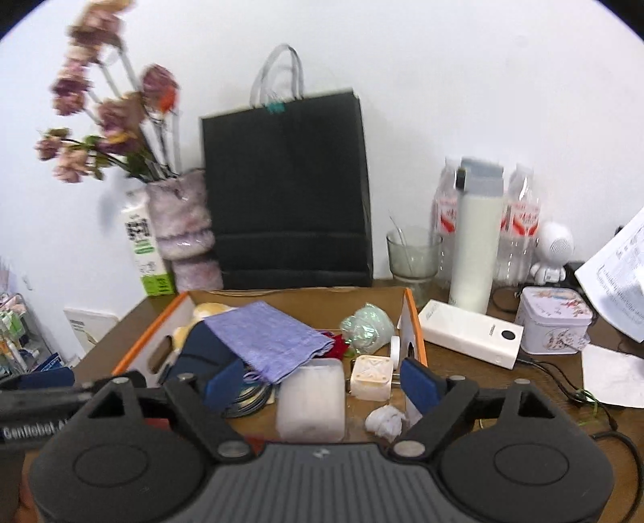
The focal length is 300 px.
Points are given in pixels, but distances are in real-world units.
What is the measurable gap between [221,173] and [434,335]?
38.9 cm

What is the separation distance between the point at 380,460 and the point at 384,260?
503 millimetres

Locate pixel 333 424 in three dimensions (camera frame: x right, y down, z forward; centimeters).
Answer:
(0.9, 12.0, 24.7)

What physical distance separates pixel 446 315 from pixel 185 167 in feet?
1.814

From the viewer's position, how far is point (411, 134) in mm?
429

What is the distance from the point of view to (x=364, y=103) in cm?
41.8

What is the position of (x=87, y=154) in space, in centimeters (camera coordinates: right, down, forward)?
(-40.3, -23.3, 35.4)

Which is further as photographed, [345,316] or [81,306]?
[81,306]

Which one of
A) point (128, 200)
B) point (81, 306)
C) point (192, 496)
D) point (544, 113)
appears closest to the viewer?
point (192, 496)

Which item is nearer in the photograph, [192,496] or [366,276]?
[192,496]

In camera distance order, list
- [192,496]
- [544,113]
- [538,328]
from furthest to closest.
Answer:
[544,113] → [538,328] → [192,496]

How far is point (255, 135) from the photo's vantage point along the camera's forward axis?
387 mm

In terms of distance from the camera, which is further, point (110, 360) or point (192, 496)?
point (110, 360)

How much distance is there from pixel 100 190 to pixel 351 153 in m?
0.683

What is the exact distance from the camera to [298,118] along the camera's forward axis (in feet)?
1.189

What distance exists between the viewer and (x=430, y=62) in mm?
355

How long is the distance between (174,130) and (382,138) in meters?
0.403

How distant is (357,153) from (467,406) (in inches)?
13.96

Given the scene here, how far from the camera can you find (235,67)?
0.414 meters

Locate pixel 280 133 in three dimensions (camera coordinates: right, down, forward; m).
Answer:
(-0.060, -0.221, 0.378)

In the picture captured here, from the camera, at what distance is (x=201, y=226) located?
48.3 cm

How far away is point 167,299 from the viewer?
0.564m

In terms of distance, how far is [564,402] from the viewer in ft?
0.809
